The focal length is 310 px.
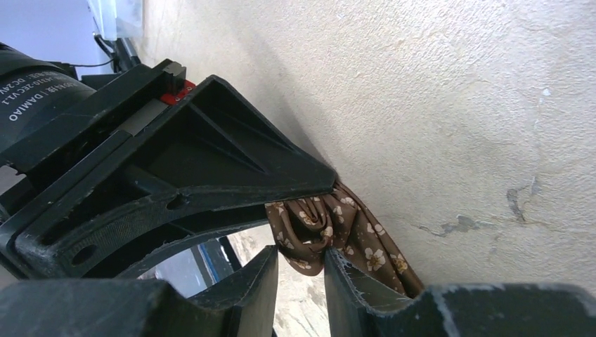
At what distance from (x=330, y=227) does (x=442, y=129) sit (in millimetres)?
70

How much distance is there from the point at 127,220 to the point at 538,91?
0.13 metres

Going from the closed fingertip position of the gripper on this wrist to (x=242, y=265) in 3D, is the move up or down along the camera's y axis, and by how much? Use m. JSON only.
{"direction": "down", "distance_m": 0.060}

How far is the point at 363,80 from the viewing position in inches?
5.34

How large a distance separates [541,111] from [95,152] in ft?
0.47

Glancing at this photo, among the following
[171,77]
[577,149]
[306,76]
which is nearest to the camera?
[577,149]

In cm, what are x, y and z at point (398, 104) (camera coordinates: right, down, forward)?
(3.9, -2.8, 12.5)

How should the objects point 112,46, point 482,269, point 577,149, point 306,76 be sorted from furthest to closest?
1. point 112,46
2. point 306,76
3. point 482,269
4. point 577,149

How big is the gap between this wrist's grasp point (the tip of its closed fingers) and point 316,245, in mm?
9

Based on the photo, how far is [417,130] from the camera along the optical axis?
12.1 cm

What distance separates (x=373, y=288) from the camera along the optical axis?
0.09 m

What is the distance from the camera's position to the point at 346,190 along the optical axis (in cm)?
15.9

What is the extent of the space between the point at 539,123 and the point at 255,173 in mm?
108

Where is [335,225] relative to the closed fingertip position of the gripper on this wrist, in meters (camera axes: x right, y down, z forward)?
(0.019, -0.009, 0.009)

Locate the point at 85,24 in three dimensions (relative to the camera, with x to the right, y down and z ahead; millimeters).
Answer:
(-461, -314, 637)

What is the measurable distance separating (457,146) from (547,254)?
4.4 centimetres

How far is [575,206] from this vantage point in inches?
3.43

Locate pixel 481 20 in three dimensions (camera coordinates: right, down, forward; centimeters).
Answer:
(5.5, -4.7, 9.4)

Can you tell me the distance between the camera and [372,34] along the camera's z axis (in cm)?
12.6

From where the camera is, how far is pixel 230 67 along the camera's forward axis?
230 mm

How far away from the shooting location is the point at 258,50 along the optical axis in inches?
7.66

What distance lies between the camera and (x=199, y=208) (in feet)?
0.41

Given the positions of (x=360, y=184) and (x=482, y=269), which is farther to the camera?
(x=360, y=184)

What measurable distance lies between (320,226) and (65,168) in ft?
0.35

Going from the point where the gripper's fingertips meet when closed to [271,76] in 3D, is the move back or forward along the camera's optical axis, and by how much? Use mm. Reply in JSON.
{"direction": "forward", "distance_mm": 44}

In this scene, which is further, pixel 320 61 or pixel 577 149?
pixel 320 61
